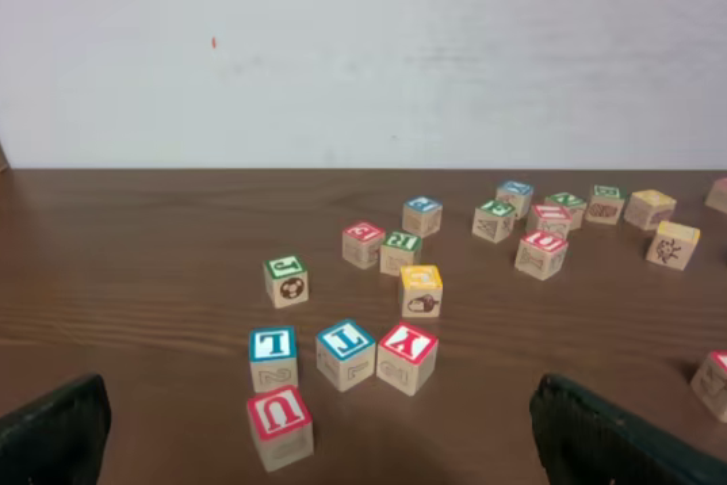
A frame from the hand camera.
1. Is the block located at x=344, y=340 under 4 inches wide?
Yes.
2. width of the red-faced cube located at x=543, y=248 more than 2.5 inches?
No.
3. In screen terms, is the red-faced cube located at x=543, y=248 up or down from the block located at x=344, y=340?
Up.
4. Horizontally, relative to the red-faced cube located at x=543, y=248, is the block located at x=344, y=340 left or right in the picture?
Left.
